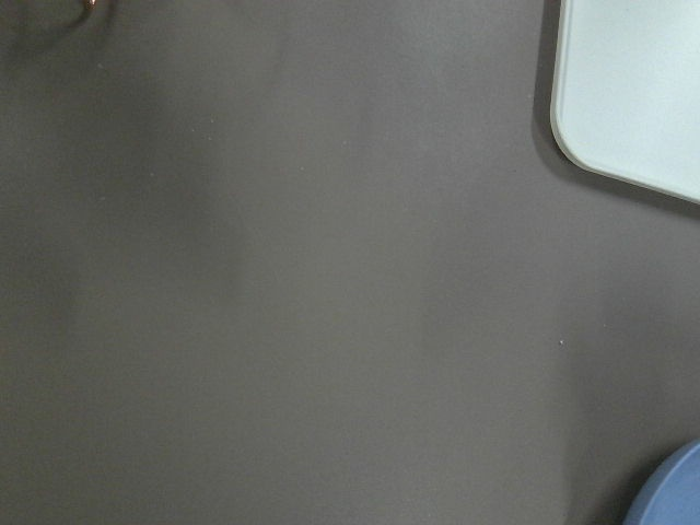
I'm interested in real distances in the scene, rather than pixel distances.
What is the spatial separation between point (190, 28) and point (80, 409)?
0.195m

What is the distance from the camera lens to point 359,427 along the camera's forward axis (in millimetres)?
274

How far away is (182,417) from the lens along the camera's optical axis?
0.247 metres

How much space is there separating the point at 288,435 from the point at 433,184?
16.3cm

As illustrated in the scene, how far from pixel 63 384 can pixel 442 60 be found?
27.0 cm

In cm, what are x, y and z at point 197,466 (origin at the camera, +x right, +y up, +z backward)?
(-7.4, -9.8, -24.7)

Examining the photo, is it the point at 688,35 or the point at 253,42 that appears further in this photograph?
the point at 688,35

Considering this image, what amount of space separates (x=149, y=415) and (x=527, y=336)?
0.218 m

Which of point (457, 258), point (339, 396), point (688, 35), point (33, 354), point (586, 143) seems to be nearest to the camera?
point (33, 354)

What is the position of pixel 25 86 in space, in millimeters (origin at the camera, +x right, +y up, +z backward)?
(-152, 84, -237)

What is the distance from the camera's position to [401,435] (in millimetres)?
282

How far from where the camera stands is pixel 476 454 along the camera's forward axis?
295 millimetres

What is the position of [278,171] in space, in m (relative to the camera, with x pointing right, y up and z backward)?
(-0.039, 0.050, -0.272)

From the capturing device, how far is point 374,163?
0.290 m

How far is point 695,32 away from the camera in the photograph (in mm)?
377

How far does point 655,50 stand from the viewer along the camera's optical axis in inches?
14.34

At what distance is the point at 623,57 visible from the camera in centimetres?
35.4

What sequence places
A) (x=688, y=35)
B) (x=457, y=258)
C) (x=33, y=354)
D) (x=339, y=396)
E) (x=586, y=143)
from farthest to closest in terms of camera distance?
1. (x=688, y=35)
2. (x=586, y=143)
3. (x=457, y=258)
4. (x=339, y=396)
5. (x=33, y=354)

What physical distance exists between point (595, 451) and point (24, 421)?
12.56 inches

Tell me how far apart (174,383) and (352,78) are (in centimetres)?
19.0

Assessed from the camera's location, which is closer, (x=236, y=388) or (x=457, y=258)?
(x=236, y=388)

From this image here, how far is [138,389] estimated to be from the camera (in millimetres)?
241
